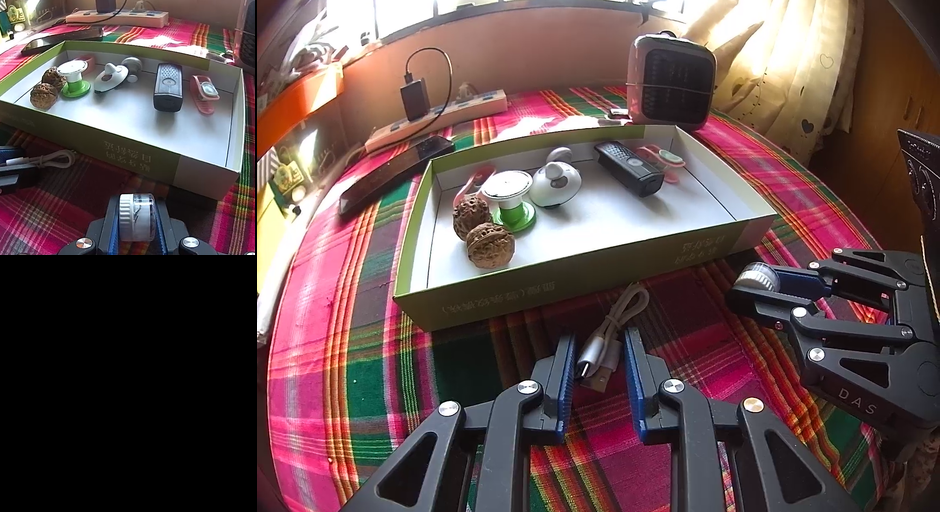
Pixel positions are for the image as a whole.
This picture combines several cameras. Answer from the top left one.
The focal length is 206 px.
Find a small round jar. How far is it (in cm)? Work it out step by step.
Pixel: (137, 216)
Opposite edges: (118, 217), (156, 217)
Size in pixels = 156 - 118 = 38 px
Actual size: about 1.9 cm
Distance = focal length * actual size / size in pixels = 206 * 1.9 / 38 = 10.3 cm
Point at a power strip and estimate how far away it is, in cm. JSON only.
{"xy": [116, 18], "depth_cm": 39.6}
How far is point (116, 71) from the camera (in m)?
0.202
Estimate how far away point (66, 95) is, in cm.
21.0
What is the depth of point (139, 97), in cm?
20.8
